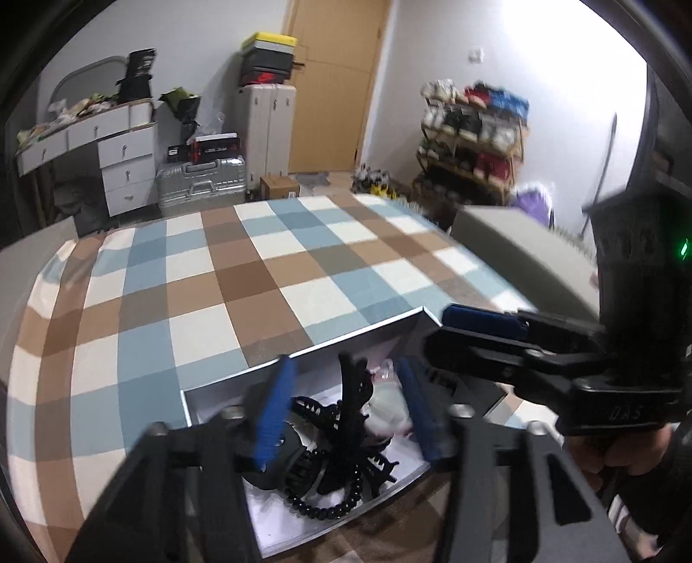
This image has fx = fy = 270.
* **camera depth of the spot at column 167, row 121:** 114.6 centimeters
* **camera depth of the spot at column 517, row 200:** 113.6 centimeters
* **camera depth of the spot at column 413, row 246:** 42.0 centimeters
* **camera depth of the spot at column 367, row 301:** 29.9 centimeters
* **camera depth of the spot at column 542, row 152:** 103.2 centimeters
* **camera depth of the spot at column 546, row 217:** 102.7 centimeters
